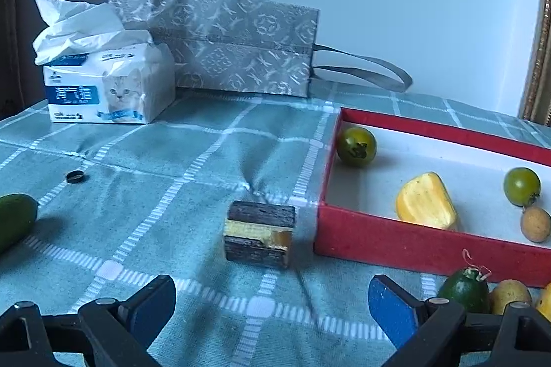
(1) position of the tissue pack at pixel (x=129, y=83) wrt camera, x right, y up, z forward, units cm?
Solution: (-14.6, 10.9, 34.6)
